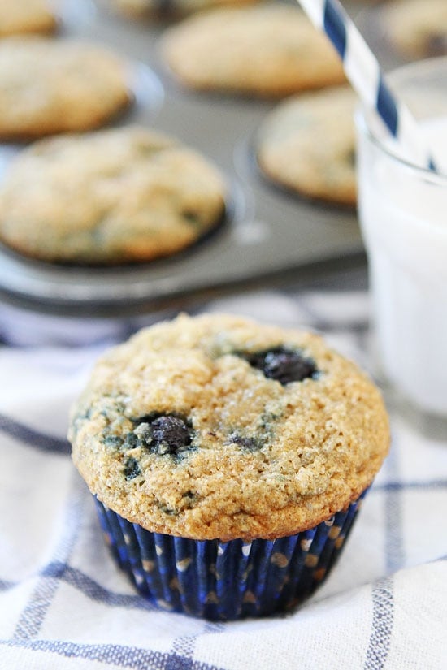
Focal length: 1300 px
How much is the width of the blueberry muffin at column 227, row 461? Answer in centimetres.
Approx. 7.4 centimetres.
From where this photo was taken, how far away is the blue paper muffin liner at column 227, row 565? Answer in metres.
Approx. 0.307 metres.
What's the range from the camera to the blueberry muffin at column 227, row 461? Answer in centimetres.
Approx. 30.2 centimetres.
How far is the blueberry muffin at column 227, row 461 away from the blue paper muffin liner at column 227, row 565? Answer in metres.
Approx. 0.025 metres.
